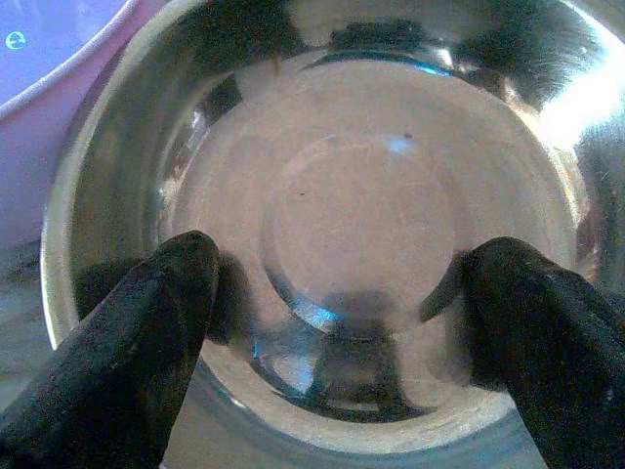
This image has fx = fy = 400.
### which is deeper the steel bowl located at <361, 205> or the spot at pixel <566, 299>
steel bowl located at <361, 205>

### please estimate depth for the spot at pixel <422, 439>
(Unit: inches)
3.7

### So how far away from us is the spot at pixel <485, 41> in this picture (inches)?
4.4

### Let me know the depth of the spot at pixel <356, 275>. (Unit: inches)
4.0

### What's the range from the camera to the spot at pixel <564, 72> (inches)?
4.1

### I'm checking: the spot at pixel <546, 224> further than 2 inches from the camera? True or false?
true

